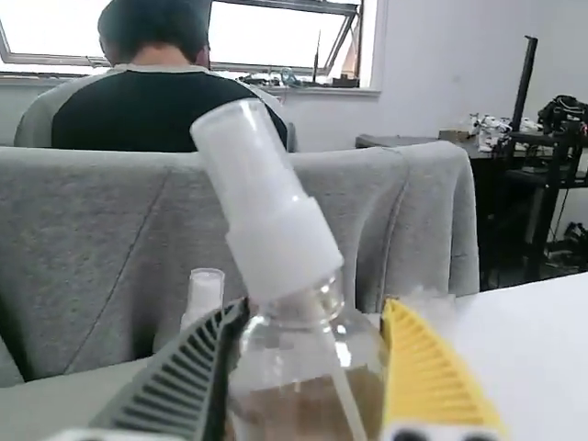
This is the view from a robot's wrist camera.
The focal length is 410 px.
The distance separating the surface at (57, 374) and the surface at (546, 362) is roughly 44.9 cm.
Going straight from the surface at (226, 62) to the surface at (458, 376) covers 211.2 cm.
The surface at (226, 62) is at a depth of 202.5 cm.
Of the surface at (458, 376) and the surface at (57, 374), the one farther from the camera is the surface at (57, 374).
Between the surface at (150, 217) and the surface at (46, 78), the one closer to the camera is the surface at (150, 217).
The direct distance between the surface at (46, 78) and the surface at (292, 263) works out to 204.5 cm.
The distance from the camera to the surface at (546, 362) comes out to 39.8 cm.
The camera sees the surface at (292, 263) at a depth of 12.1 cm.
